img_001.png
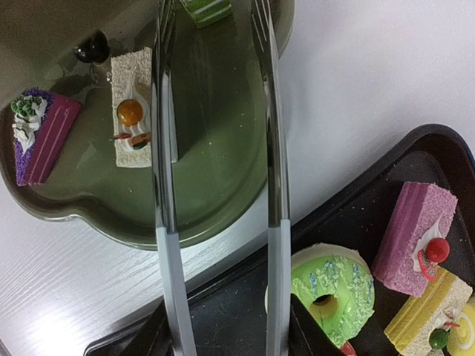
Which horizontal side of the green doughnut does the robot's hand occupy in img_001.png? left
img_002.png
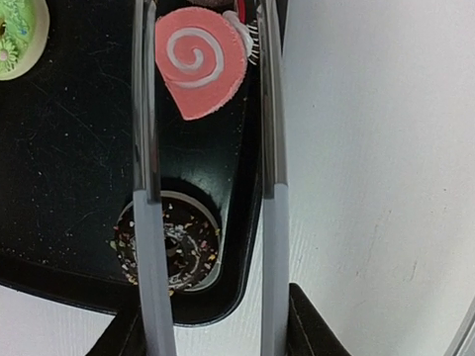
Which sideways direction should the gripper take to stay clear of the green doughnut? right
